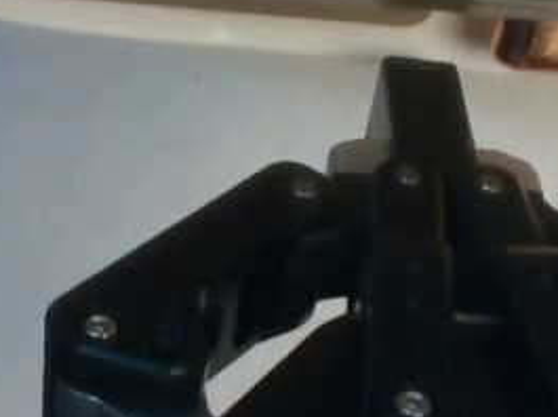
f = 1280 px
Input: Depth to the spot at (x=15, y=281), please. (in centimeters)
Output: 42.3 centimeters.
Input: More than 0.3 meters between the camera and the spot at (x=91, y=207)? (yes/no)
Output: Yes.
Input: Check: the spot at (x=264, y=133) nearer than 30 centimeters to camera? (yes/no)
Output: No.
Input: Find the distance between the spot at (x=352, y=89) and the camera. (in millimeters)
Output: 409 millimeters.
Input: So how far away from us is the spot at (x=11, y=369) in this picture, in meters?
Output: 0.434 meters.
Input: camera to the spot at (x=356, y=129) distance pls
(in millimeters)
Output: 412 millimeters.
